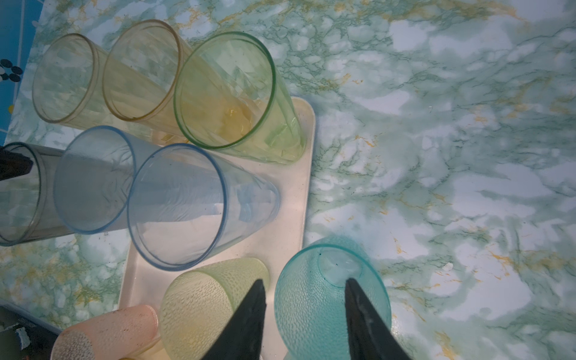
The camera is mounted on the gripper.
In 3D, how far are the fingertips from the tray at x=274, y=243? -> Around 176 millimetres.
Please estimate the fingertips' distance from the pale blue tumbler at x=103, y=159. -> Around 208 millimetres.
